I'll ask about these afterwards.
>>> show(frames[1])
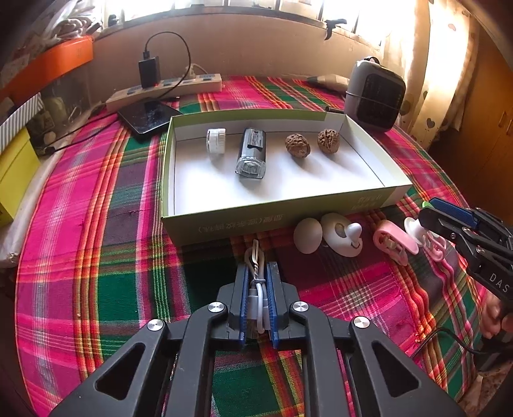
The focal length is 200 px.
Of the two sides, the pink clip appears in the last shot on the right.
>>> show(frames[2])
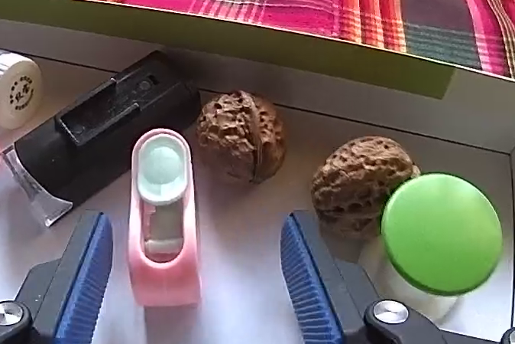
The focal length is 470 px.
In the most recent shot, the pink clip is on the left.
